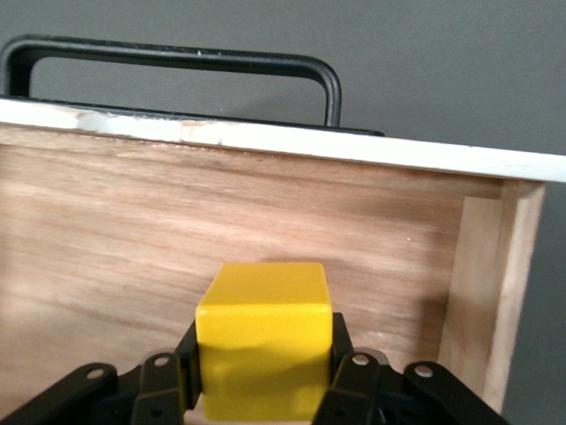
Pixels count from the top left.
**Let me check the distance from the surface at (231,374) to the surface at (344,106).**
23.2cm

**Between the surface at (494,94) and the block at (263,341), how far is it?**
27.5cm

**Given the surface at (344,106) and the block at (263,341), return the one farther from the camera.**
the surface at (344,106)

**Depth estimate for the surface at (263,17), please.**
28.1cm

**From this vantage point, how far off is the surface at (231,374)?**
12.5cm

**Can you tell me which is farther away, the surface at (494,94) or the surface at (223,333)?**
the surface at (494,94)

